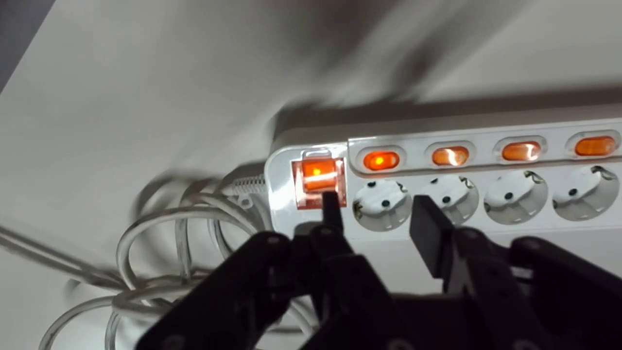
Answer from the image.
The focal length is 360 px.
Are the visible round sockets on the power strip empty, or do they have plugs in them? The visible sockets are all empty.
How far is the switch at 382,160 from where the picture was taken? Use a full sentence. The switch at 382,160 is at a depth of 0.223 m.
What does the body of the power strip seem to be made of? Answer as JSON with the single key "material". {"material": "plastic"}
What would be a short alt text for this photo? Robot gripper over a white power strip
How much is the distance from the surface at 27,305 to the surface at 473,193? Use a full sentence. From the surface at 27,305 to the surface at 473,193 it is 0.403 m.
